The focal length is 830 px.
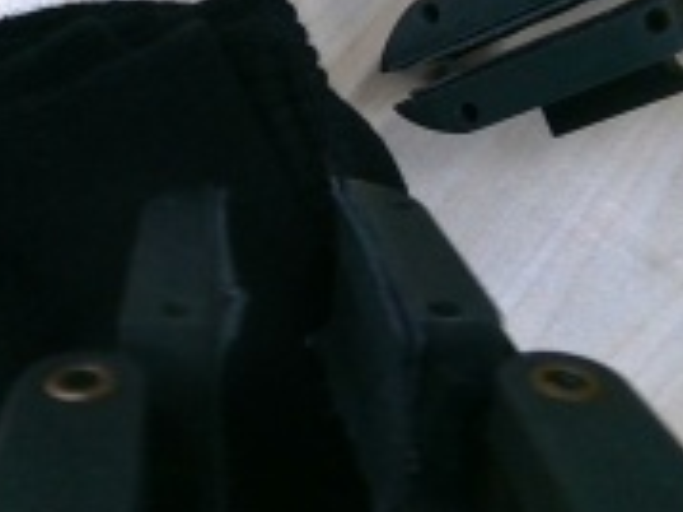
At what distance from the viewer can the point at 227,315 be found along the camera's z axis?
0.242 ft

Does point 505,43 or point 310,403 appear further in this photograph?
point 505,43

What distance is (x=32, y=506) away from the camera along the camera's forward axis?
54 mm

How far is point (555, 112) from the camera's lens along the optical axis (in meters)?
0.12

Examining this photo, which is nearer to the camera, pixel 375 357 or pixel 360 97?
pixel 375 357

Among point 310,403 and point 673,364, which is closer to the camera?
point 310,403

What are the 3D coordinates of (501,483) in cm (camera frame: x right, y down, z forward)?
(1.2, 1.8, 7.0)

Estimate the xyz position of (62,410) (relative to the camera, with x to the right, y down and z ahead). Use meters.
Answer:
(-0.022, 0.012, 0.063)

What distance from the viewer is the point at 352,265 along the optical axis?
91 mm

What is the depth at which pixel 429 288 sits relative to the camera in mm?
81

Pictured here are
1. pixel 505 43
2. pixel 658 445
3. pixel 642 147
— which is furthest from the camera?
pixel 642 147

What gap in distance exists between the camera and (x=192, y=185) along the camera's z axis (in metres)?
0.09

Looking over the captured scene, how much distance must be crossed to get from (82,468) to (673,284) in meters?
0.13

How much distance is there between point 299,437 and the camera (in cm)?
9.1

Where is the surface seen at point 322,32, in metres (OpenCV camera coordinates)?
(-0.003, -0.037, 0.137)

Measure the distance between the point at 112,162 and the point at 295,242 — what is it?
2.3 centimetres

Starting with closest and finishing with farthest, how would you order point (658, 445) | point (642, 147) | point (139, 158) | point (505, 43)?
point (658, 445) → point (139, 158) → point (505, 43) → point (642, 147)

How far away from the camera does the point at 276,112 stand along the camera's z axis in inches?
3.70

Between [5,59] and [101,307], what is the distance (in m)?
0.03

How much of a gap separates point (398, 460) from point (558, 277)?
0.09 m

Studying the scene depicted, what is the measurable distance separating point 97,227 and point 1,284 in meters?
0.01

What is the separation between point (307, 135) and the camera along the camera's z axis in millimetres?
96

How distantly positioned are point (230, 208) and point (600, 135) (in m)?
0.09
